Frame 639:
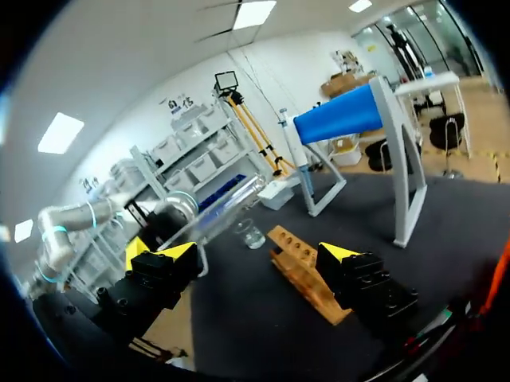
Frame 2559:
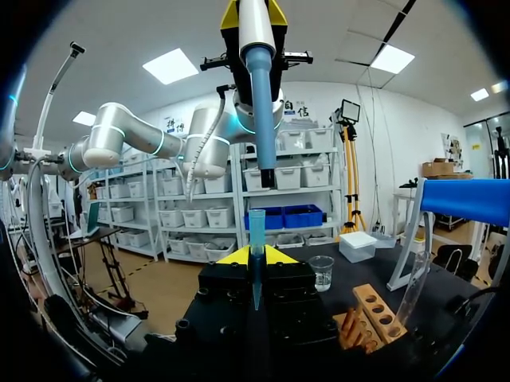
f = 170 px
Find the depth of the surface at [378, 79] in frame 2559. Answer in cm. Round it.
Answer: 188
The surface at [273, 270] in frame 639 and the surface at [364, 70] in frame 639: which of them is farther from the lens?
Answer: surface at [364, 70] in frame 639
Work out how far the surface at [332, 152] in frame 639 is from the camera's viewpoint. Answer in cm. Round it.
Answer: 227
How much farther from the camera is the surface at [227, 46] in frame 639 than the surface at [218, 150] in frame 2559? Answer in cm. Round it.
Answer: 173
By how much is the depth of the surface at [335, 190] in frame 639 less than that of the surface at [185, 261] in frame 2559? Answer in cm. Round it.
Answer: 154
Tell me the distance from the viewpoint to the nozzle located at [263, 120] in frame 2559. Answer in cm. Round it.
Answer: 9
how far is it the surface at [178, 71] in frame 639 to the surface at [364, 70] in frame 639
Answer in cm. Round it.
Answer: 479
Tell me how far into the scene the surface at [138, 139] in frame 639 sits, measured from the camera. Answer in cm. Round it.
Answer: 196
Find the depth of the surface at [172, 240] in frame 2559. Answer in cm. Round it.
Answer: 203
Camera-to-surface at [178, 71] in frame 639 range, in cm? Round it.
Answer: 200
